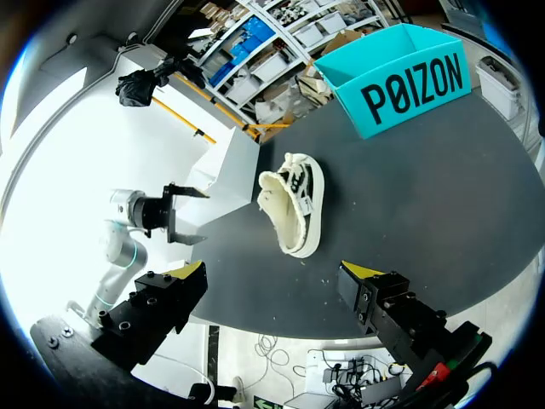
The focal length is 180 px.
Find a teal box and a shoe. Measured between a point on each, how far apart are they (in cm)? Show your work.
Teal box: at (390, 76), depth ≈ 23.4 cm
Shoe: at (290, 185), depth ≈ 34.9 cm
Difference across the image ≈ 29.6 cm
Depth difference = 34.9 - 23.4 = 11.5 cm
Straight-line distance = √(difference across the image² + depth difference²) = √(29.6² + 11.5²) = 31.8 cm
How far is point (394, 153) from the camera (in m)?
0.310
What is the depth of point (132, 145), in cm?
128.7
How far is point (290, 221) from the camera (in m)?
0.362
